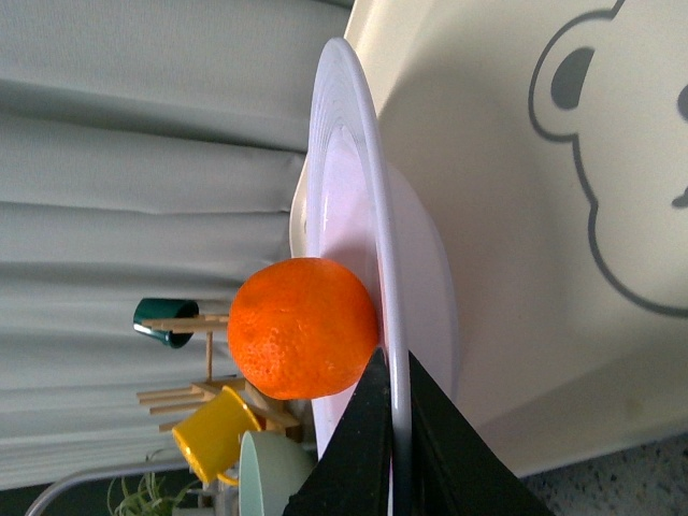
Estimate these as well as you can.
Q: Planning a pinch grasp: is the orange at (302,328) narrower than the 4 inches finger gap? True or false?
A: True
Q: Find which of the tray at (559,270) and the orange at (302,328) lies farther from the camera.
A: The orange
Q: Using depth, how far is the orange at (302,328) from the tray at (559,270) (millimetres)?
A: 81 millimetres
